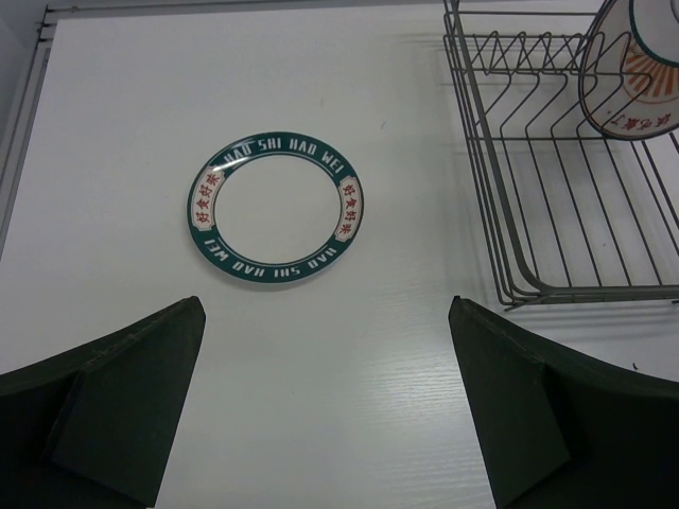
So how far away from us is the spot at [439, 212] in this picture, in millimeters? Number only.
444

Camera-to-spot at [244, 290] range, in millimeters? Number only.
403

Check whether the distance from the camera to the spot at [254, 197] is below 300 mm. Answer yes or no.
no

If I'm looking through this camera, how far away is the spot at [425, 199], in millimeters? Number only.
450

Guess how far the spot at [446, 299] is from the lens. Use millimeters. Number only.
405

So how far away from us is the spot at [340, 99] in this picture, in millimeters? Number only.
506

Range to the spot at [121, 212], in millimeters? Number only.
434

